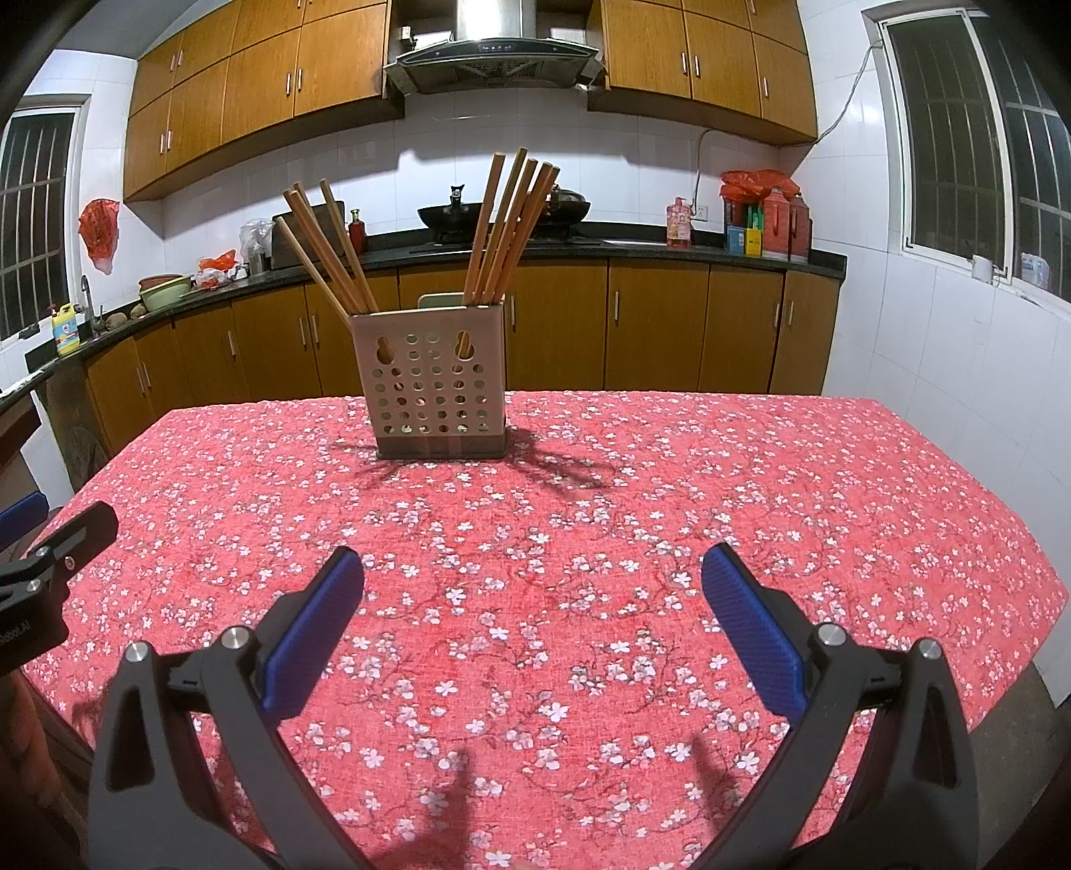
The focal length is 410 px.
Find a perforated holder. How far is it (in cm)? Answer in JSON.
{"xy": [433, 363], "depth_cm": 33.8}
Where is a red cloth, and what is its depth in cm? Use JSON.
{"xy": [533, 632], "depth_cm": 21.7}
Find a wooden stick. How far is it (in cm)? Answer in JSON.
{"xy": [474, 257], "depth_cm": 28.0}
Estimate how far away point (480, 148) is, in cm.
159.1
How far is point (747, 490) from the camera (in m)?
0.33
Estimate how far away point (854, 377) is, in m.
1.45
